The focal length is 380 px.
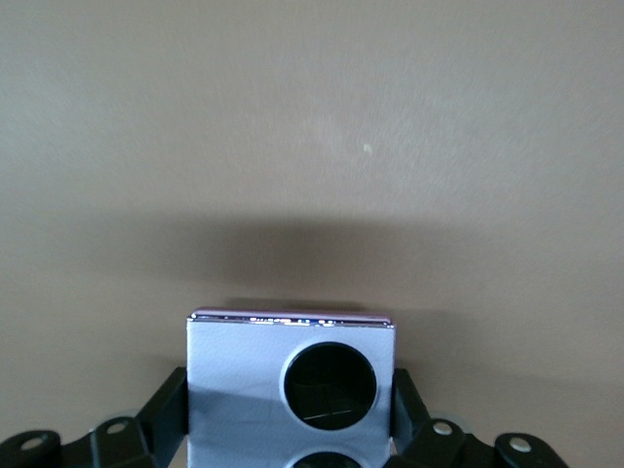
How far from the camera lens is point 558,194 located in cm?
15.6

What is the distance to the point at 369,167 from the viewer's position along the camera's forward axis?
16.0 centimetres

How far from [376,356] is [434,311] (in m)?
0.050

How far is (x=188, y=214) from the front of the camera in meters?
0.168

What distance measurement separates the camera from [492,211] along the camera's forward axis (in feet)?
0.520

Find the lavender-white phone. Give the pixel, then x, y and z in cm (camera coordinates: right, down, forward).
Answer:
(291, 386), at (-0.8, 5.0, 12.8)

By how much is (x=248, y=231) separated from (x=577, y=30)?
6.12 inches

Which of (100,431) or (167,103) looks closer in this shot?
(100,431)

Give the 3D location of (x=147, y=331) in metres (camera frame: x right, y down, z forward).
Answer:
(-0.078, 0.043, 0.176)

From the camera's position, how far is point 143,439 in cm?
10.7

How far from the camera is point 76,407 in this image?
18.4cm

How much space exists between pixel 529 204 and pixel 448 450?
0.350 feet

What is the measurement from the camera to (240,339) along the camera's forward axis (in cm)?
12.9

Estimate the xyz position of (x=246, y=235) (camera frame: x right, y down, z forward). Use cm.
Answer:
(-3.0, -0.1, 16.7)

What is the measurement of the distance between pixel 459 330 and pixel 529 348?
0.031 m

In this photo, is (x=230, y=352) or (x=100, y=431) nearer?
(x=100, y=431)

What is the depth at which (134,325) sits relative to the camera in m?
0.176

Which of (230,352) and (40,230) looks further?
(40,230)
